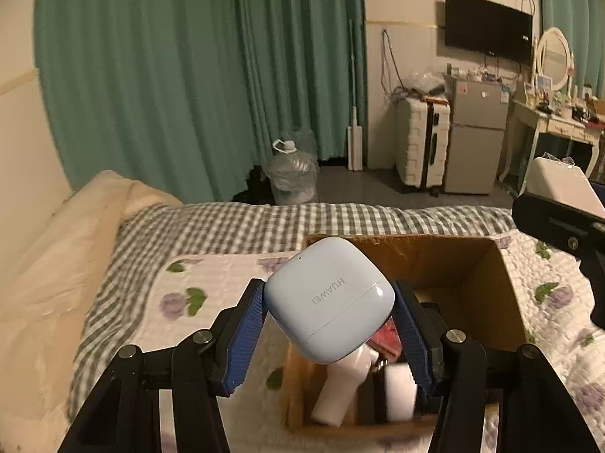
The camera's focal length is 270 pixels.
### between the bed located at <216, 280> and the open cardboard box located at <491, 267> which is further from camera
The bed lies farther out.

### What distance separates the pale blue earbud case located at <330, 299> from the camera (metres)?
Looks like 0.100 metres.

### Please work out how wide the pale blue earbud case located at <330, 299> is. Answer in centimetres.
About 4.6 centimetres.

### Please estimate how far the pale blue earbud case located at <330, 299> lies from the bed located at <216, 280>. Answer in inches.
Estimated: 12.1 inches.

